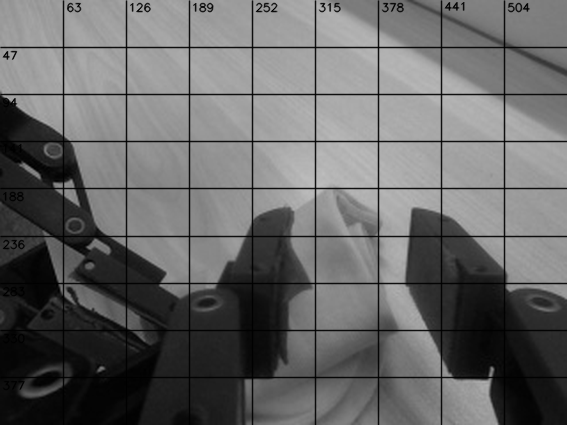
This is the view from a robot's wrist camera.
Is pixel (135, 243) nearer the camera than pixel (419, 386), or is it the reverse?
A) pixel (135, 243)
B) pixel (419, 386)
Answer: B
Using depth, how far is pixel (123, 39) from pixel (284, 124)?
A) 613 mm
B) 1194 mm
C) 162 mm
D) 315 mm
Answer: C
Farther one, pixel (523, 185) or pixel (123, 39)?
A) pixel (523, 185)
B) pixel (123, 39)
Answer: B
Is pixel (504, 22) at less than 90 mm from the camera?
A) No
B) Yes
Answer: A
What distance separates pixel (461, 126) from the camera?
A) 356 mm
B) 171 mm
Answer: B
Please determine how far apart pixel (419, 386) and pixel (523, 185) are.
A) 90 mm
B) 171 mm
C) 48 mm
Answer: A
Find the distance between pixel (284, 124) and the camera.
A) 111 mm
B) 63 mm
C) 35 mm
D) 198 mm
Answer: D
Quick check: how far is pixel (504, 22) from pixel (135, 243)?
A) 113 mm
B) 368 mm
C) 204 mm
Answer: C
